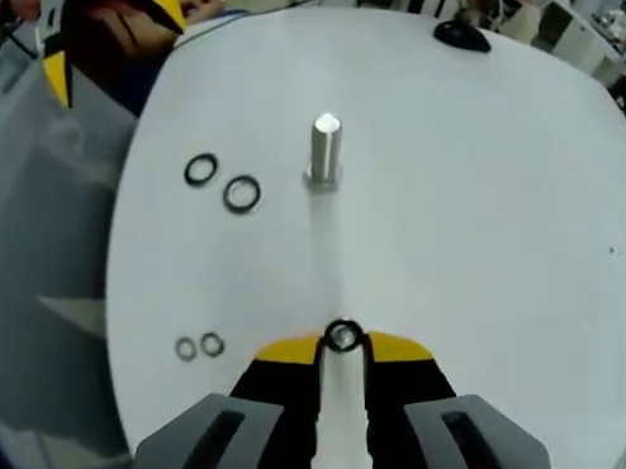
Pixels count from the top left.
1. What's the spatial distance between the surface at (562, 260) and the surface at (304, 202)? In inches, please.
10.8
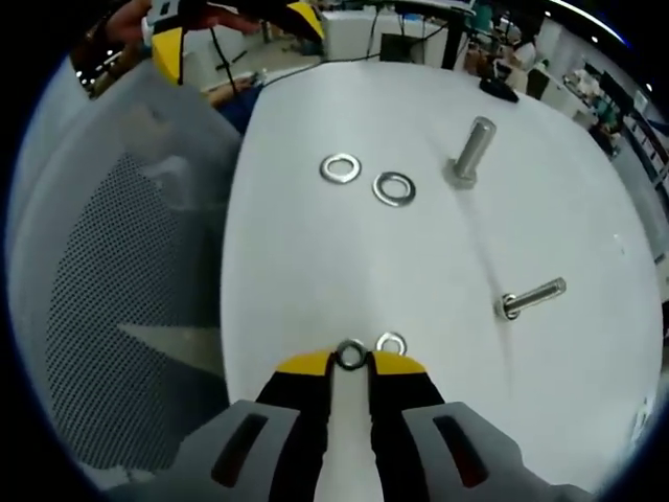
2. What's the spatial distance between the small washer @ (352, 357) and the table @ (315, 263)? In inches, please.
2.6
